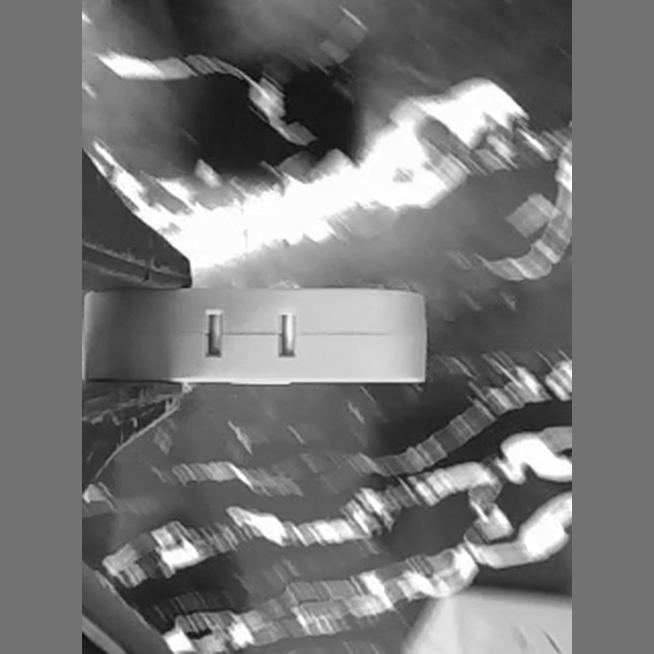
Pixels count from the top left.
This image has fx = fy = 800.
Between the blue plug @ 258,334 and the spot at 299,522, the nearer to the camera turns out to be the blue plug @ 258,334.
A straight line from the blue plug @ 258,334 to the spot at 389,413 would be 13.5 cm long.
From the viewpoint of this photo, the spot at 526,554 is 31.8 cm away.
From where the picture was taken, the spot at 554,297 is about 23.6 cm away.
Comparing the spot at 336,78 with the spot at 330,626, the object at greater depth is the spot at 330,626.
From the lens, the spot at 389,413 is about 26.3 cm away.
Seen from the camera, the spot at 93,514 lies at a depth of 29.0 cm.
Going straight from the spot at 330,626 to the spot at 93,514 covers 12.2 cm.
